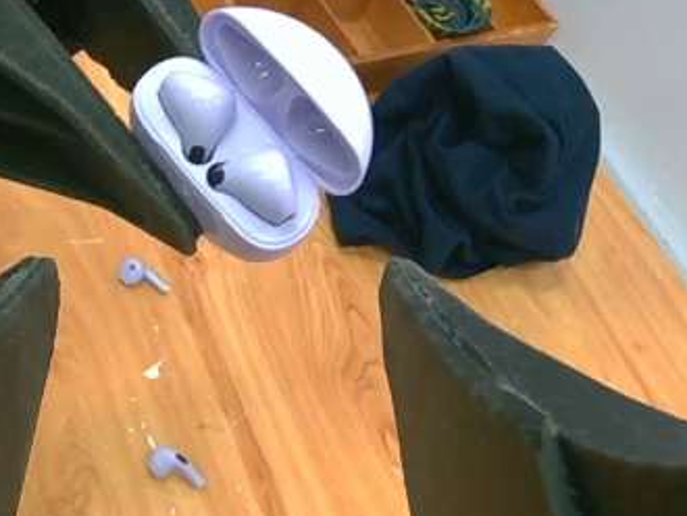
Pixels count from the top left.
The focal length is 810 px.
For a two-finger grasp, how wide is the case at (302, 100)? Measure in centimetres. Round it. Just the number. 4
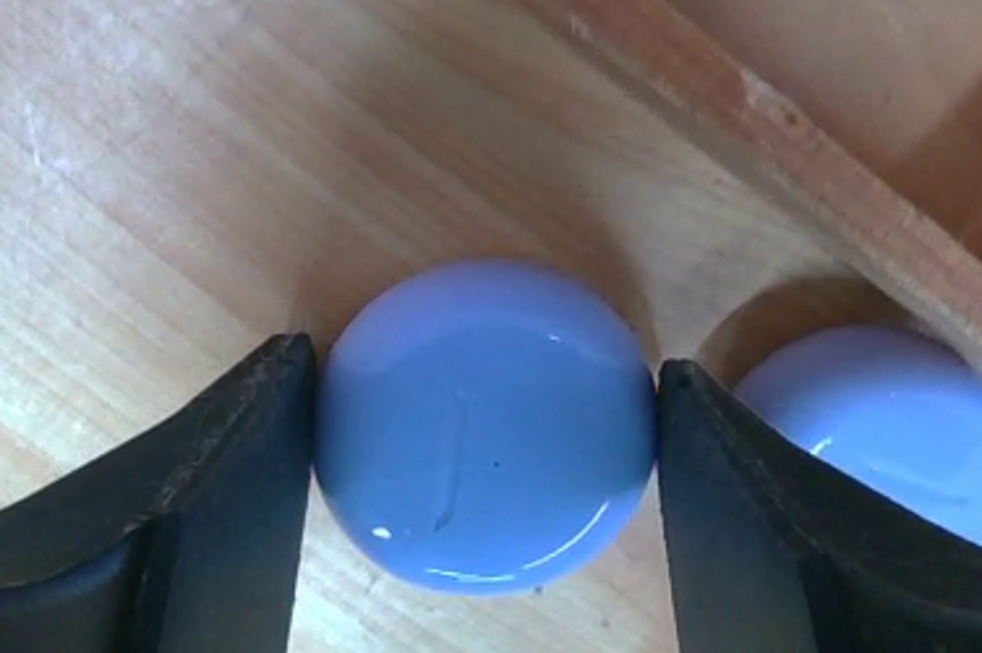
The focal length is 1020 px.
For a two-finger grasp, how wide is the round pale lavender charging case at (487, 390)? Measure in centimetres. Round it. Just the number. 5
